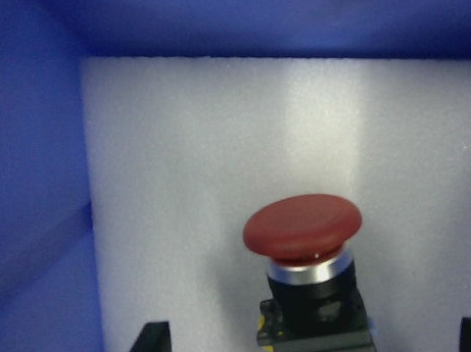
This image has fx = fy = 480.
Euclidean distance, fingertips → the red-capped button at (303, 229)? Distance is 3.5 centimeters.
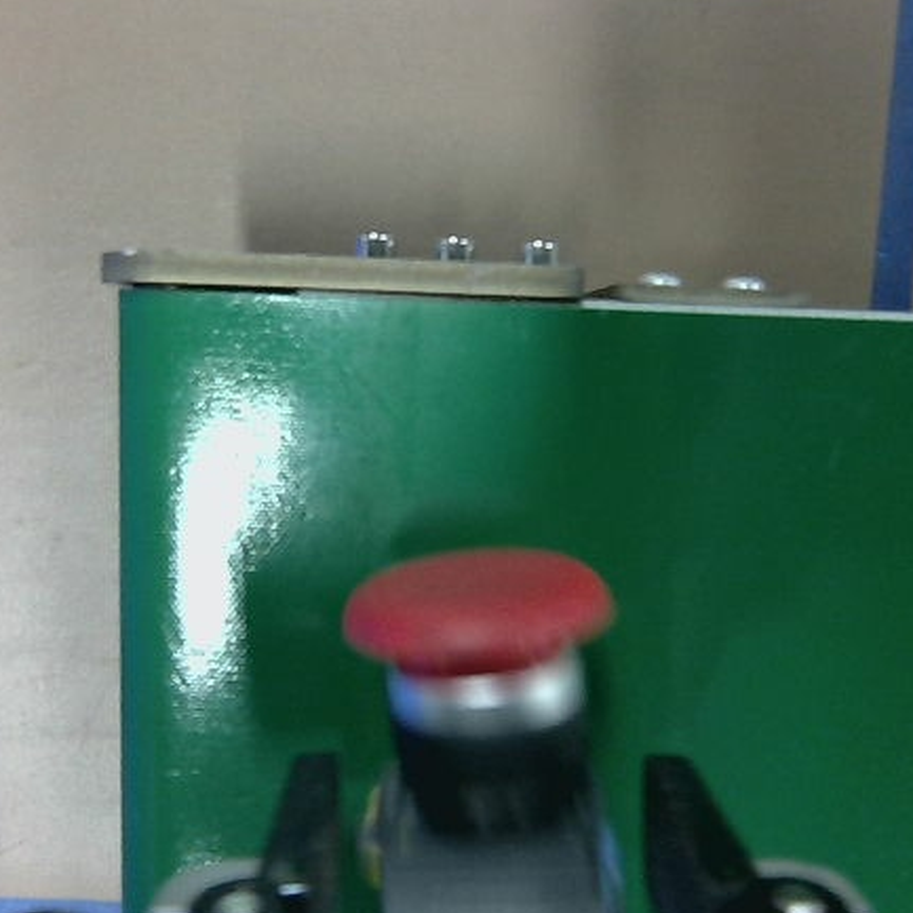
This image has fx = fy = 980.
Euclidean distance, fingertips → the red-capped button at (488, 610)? Distance is 4.6 centimeters.
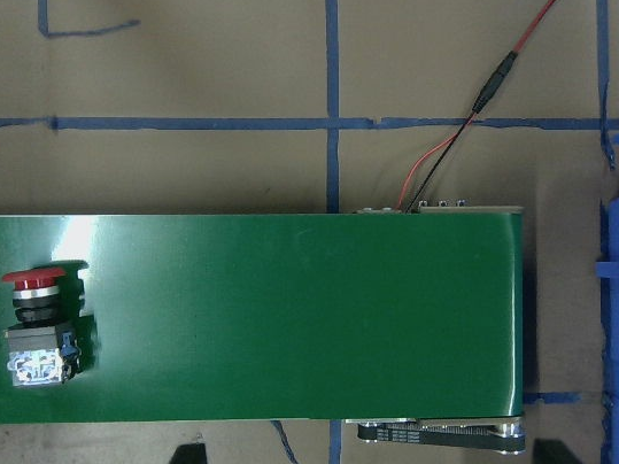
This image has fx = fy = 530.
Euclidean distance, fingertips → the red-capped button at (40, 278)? Distance is 30.1 centimeters.
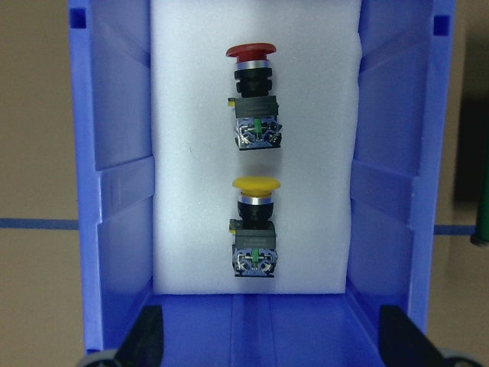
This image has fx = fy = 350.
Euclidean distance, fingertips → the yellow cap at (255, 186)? Distance is 12.8 centimeters.
